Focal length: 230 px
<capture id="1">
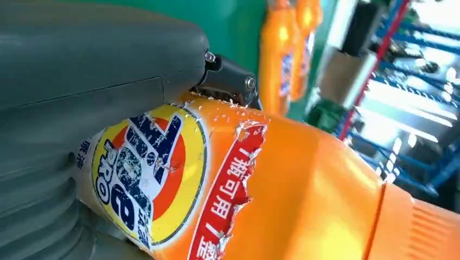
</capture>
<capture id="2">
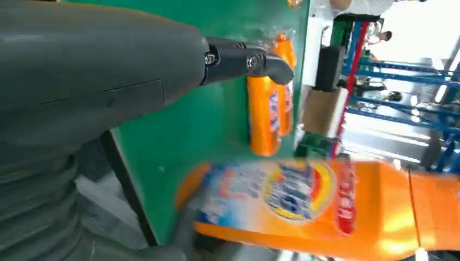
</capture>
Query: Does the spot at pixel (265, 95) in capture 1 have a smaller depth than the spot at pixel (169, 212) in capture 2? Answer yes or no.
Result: no
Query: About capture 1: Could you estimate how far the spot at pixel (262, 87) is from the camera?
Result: 21.3 inches
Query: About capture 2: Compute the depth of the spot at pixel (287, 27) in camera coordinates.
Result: 27.4 inches
